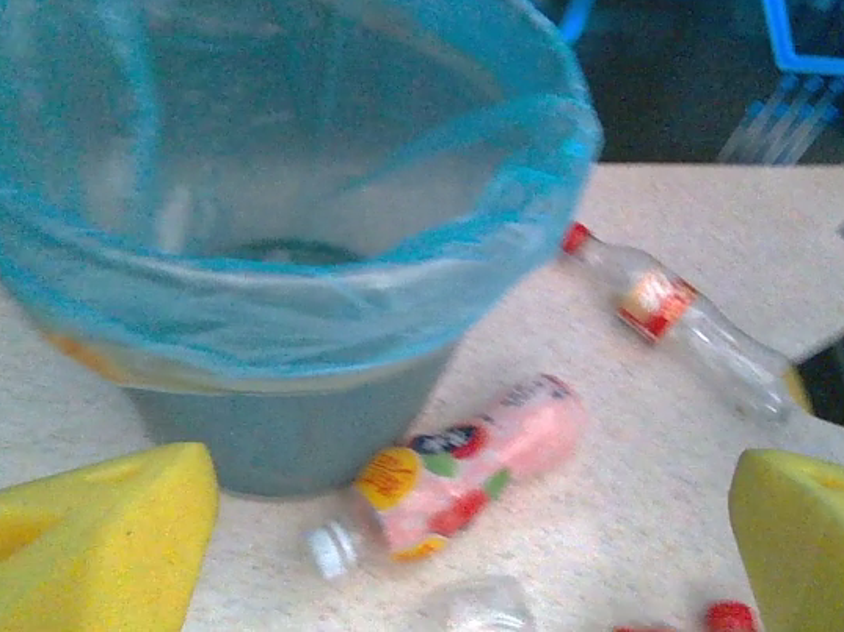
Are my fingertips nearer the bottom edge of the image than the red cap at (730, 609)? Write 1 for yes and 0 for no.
0.
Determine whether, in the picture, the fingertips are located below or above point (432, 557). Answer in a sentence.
In the picture, the fingertips are above point (432, 557).
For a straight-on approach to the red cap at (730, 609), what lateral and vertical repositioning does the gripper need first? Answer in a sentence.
Move 17.2 cm to the right and 31.6 cm down to align with the red cap at (730, 609).
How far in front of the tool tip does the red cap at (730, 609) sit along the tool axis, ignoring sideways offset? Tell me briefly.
Still 18.4 cm.
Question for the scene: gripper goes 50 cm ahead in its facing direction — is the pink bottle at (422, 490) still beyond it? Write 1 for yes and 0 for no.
0
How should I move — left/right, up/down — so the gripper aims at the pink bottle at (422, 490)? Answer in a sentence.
Go 2.9 cm to the left and 22.1 cm down.
